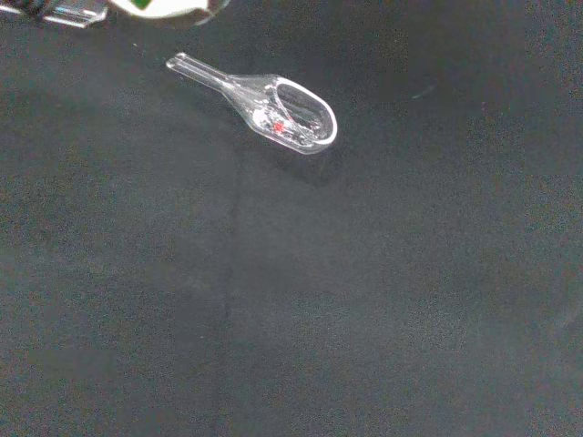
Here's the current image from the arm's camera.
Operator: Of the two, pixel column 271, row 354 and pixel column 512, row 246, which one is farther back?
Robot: pixel column 512, row 246
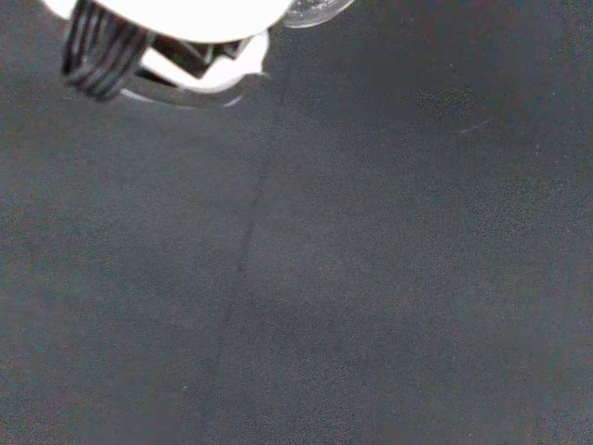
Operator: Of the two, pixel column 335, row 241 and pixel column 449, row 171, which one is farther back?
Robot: pixel column 449, row 171
